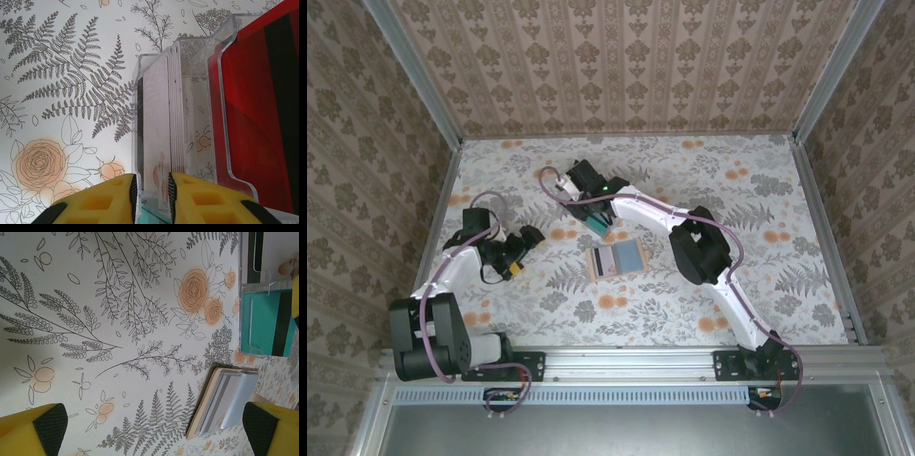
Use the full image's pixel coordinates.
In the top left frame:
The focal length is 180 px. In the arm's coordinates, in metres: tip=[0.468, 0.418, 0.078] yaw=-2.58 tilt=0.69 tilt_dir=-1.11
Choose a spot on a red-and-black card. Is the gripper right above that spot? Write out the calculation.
Red-and-black card: at (261, 112)
Spot straight below the gripper: (150, 177)
Error right in the image ≈ 0.051 m
Error up in the image ≈ 0.032 m
Image right, in the arm's axes = (cos(yaw), sin(yaw)) = (cos(-2.58), sin(-2.58)) = (-0.846, -0.533)
Image up, in the arm's axes = (-sin(yaw), cos(yaw)) = (0.533, -0.846)
Move = error right * image right + error up * image up = 0.051 * (-0.846, -0.533) + 0.032 * (0.533, -0.846) = (-0.026, -0.054) m
New position = tip + move = (0.468, 0.418) + (-0.026, -0.054) = (0.442, 0.364) m
Distance to move = sqrt((-0.026)^2 + (-0.054)^2) = 0.060 m
Lined up (within 0.02 m)? 0.060 >= 0.02, so no
